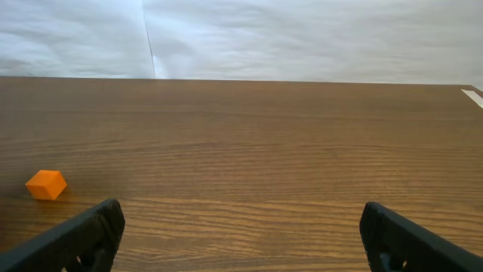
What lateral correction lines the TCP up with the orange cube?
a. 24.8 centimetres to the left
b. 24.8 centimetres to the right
a
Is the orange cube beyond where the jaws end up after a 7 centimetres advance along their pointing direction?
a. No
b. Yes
b
